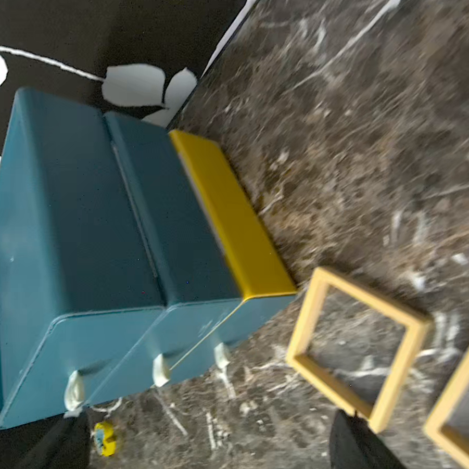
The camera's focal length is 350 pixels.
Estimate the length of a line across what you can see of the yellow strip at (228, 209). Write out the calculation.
Physical span: about 19.0 cm
Edges: (190, 134), (271, 295)
Apparent span = sqrt((271 - 190)^2 + (295 - 134)^2) = 180 px
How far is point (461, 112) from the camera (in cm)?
24.4
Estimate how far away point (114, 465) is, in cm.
61.0
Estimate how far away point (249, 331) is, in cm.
36.8
